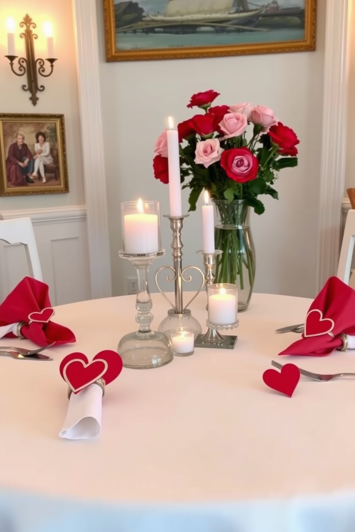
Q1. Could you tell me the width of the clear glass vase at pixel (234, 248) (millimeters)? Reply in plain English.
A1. Edge to edge, the clear glass vase at pixel (234, 248) spans 80 mm.

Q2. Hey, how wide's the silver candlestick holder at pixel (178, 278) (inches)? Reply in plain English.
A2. The span of the silver candlestick holder at pixel (178, 278) from edge to edge is 3.6 in.

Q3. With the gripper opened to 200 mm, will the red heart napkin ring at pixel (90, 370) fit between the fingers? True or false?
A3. true

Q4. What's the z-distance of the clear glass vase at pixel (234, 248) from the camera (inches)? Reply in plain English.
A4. The estimated depth of the clear glass vase at pixel (234, 248) from the camera is 65.8 in.

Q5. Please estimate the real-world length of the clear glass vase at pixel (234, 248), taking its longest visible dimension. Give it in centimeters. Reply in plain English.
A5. End to end, the clear glass vase at pixel (234, 248) spans about 24.9 cm.

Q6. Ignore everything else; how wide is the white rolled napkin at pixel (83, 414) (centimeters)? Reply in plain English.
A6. The real width of the white rolled napkin at pixel (83, 414) is roughly 5.5 cm.

